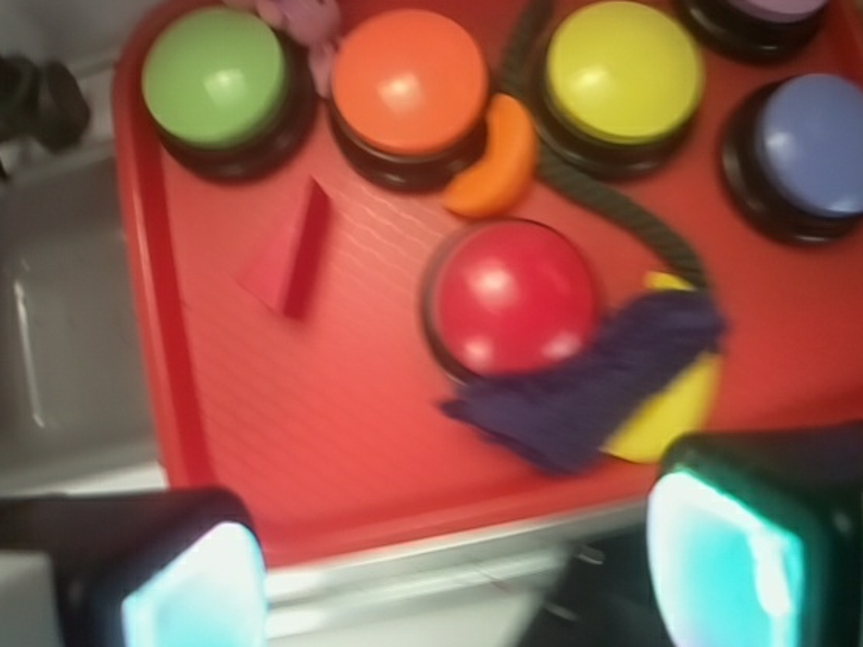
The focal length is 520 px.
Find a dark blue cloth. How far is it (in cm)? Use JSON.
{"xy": [554, 416], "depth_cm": 21.1}
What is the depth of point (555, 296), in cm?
22.2
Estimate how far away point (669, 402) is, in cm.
22.4
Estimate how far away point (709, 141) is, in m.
0.262
